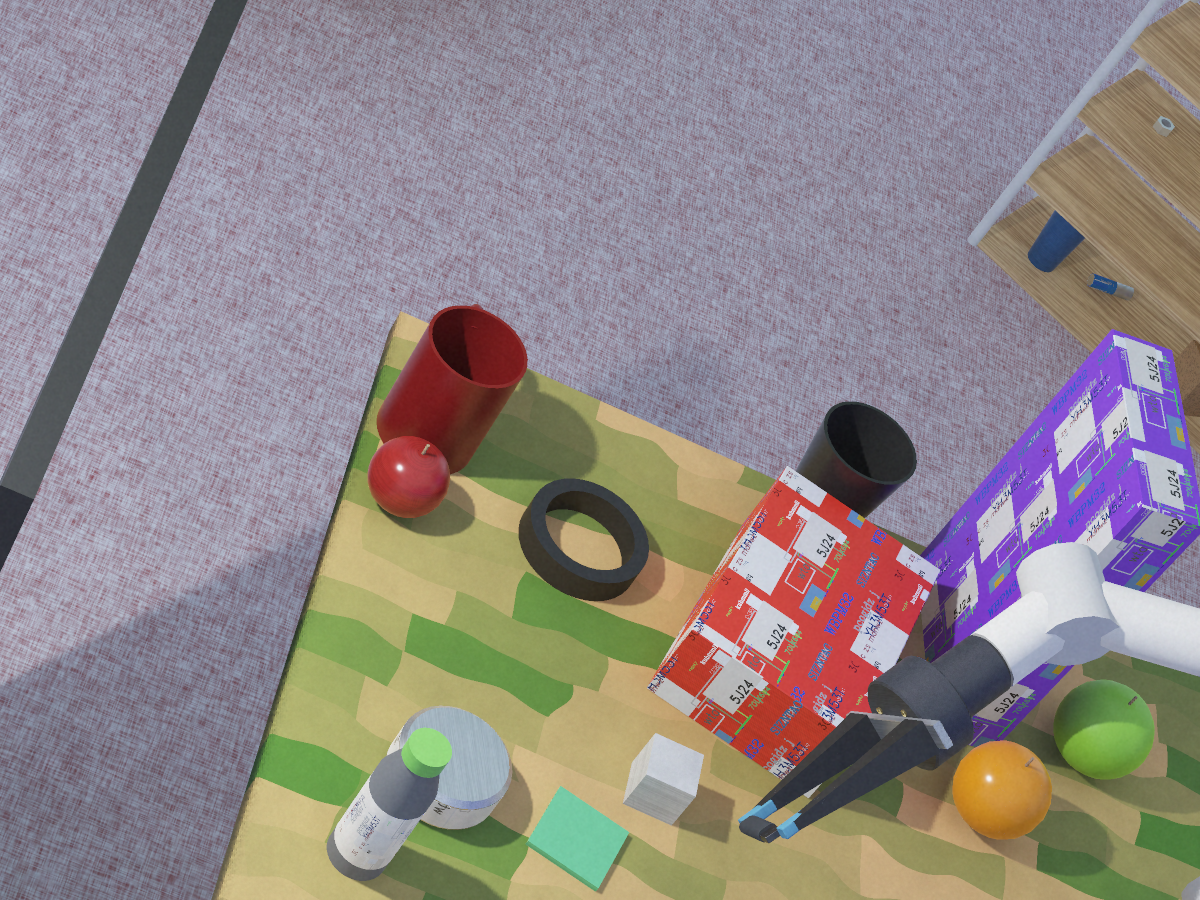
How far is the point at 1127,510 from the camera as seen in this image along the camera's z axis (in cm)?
196.7

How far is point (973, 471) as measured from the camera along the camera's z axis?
3.73 meters

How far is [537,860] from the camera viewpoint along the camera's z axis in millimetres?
1902

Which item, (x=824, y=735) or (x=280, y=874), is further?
(x=824, y=735)

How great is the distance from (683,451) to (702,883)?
420 mm

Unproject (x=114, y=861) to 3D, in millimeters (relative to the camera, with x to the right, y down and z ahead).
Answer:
(-491, 416, 2744)

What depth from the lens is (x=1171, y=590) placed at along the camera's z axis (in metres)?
3.75

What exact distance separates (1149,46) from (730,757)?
2034 mm

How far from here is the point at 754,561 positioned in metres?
2.07

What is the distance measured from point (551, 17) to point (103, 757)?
1.56 metres

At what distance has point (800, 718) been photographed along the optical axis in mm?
2006

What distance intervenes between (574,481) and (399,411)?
15.3 centimetres

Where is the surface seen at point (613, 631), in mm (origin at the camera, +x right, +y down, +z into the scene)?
(10, 139, 2072)

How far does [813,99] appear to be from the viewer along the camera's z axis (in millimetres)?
4123

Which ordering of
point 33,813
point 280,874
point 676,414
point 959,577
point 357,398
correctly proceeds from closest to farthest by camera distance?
point 280,874
point 959,577
point 33,813
point 357,398
point 676,414

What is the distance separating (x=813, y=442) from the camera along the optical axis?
2.18m

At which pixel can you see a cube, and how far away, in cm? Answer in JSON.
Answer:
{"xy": [663, 779], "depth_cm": 194.5}

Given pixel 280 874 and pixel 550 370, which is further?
pixel 550 370
